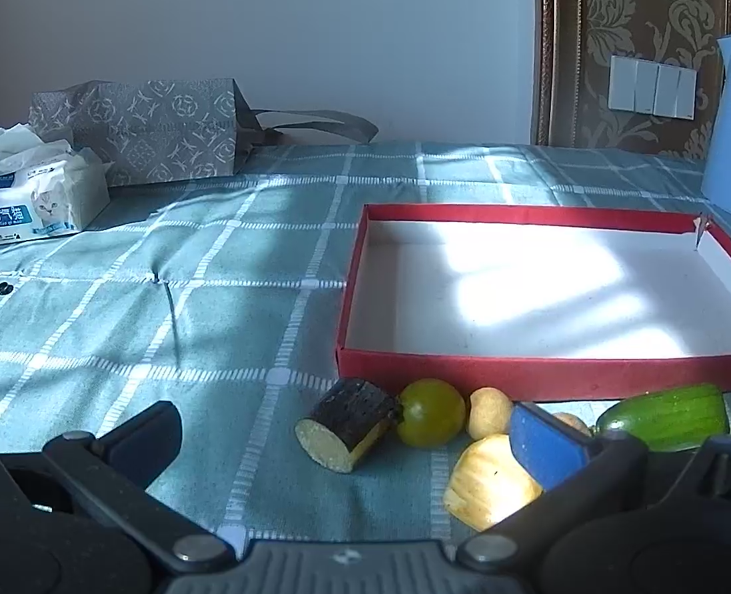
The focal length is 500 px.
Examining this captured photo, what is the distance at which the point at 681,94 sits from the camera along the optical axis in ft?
2.16

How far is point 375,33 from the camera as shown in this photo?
0.71 metres

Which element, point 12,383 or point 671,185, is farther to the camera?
point 671,185

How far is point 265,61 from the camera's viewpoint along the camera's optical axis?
749 mm

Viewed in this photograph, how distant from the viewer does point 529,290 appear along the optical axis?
0.34 m

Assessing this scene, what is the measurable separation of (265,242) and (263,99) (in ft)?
1.54

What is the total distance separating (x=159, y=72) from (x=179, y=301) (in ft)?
2.03

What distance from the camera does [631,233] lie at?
0.38 metres

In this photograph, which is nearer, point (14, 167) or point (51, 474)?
point (51, 474)

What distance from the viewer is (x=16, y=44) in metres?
0.71

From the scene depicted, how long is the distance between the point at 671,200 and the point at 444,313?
374mm

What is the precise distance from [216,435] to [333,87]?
676 millimetres

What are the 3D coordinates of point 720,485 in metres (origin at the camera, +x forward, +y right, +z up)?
(0.076, 0.072, -0.038)

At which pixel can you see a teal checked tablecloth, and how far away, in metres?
(202, 289), 0.355 metres

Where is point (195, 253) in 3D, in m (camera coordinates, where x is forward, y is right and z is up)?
(0.403, -0.144, 0.036)

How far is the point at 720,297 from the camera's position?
1.057ft

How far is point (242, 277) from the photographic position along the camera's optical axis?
0.37m

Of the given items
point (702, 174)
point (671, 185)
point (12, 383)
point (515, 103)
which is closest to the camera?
point (12, 383)
